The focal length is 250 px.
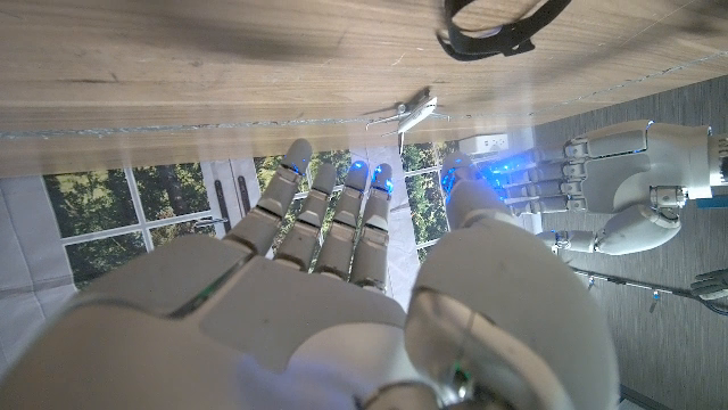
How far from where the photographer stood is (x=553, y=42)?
0.22m

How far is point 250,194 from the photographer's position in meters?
0.55

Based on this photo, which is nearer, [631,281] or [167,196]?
[167,196]

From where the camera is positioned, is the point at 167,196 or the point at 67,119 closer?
the point at 67,119

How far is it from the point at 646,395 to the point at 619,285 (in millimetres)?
675

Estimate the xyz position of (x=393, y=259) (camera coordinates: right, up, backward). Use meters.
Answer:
(0.066, -0.112, -0.691)

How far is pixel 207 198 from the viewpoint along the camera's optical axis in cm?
52.2

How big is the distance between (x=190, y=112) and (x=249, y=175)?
12.39 inches

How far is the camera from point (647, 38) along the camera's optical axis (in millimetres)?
242

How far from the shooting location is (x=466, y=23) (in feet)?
0.55

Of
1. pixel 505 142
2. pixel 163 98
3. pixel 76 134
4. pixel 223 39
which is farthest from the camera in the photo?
pixel 505 142

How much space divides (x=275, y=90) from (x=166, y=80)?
77 millimetres

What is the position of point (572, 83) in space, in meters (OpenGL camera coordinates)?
(0.288, 0.170, -0.359)

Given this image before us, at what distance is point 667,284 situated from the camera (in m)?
1.43

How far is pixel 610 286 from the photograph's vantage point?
162.6 cm

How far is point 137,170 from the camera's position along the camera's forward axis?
1.560ft

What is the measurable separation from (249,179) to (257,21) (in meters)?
0.46

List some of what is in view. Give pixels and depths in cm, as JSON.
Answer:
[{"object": "airplane", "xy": [414, 112], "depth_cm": 31.5}, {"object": "strap", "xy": [497, 47], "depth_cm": 17.7}]
